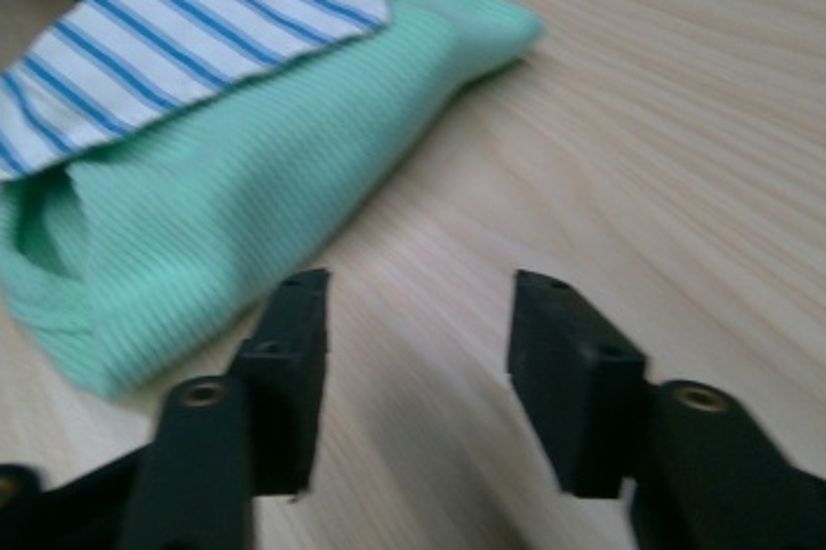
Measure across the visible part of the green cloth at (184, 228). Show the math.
True span ≈ 13.8 cm
Opposite edges: (14, 313), (449, 97)
Apparent span = √((449 - 14)² + (313 - 97)²) = 486 px
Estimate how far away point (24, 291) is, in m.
0.136
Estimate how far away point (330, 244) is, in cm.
14.7
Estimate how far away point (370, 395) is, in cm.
12.3
